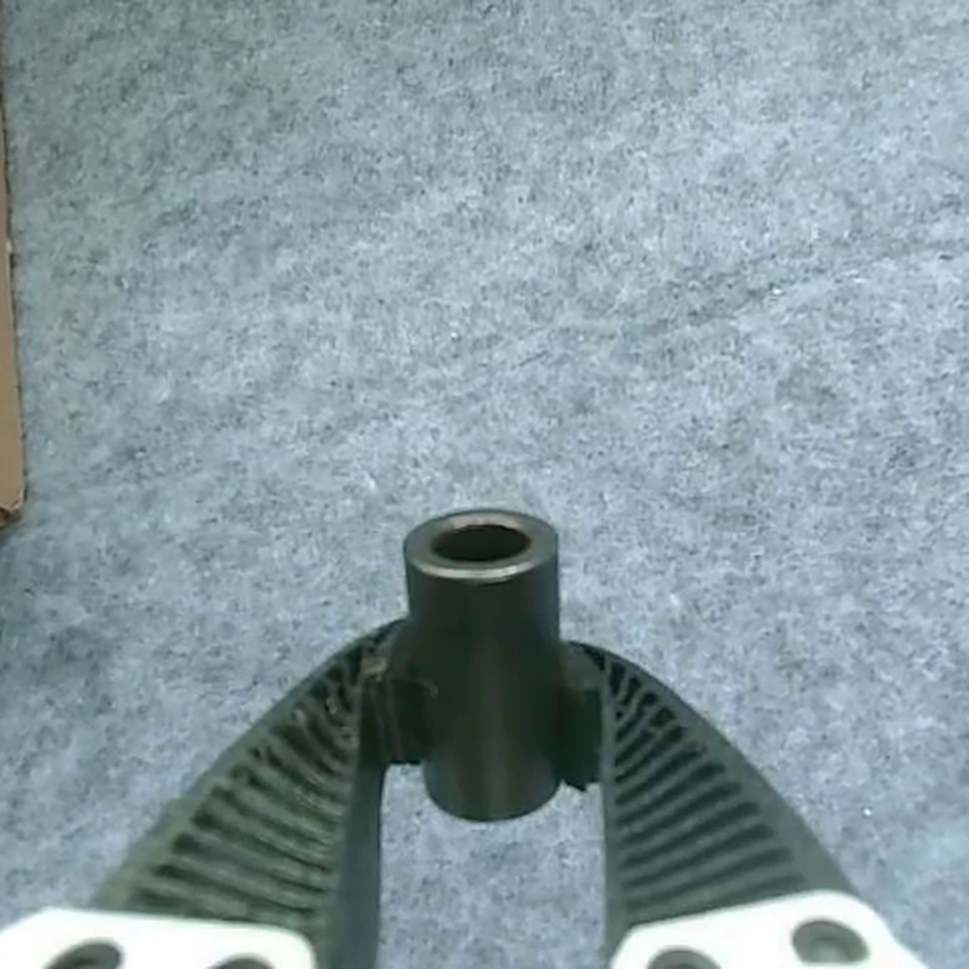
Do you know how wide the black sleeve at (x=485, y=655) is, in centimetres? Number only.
2.1
